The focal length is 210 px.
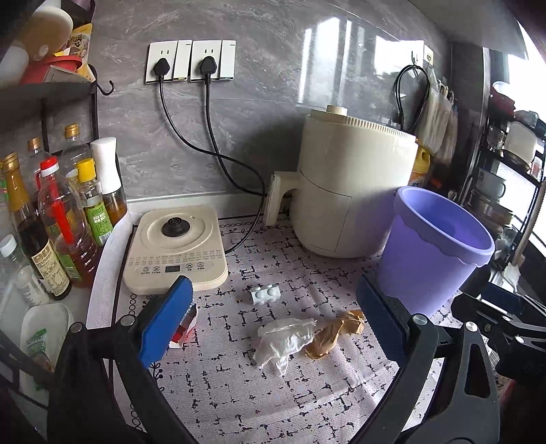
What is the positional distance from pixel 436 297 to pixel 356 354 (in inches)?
5.79

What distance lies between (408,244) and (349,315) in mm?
127

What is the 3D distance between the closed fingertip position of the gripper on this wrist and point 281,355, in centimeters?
14.2

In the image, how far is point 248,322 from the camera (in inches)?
10.25

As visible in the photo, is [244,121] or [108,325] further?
[244,121]

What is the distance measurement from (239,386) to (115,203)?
380 mm

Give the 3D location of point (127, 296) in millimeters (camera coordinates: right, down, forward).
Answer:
(-227, 121, 254)

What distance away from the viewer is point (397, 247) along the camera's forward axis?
27.2cm

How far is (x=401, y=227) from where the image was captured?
0.854ft

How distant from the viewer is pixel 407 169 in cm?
30.4

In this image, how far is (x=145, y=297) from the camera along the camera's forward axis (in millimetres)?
263

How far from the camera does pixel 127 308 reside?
9.32 inches

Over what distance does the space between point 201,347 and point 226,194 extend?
0.334 meters

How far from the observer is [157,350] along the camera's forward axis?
6.6 centimetres

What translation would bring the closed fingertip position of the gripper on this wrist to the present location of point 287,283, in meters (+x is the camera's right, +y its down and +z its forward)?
(0.024, 0.070, 0.199)

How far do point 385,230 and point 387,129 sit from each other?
191 millimetres

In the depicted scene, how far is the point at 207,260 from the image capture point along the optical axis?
0.315 m

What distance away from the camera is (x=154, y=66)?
27.2 cm

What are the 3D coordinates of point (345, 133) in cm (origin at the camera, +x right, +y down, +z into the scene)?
(10.6, -12.2, 27.1)

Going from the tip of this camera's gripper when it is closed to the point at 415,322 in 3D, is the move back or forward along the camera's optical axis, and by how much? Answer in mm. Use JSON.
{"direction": "back", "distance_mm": 68}

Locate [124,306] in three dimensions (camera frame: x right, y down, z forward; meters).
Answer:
(-0.223, 0.132, 0.238)

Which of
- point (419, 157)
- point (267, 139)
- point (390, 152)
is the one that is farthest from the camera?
point (419, 157)

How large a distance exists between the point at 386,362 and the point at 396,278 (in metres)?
0.130

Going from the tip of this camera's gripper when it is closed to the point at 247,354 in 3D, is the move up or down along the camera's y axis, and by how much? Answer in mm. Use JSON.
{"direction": "down", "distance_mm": 132}

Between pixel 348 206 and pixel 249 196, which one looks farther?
pixel 249 196

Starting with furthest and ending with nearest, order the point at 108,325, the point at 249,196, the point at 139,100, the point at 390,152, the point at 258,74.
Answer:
1. the point at 249,196
2. the point at 258,74
3. the point at 139,100
4. the point at 390,152
5. the point at 108,325
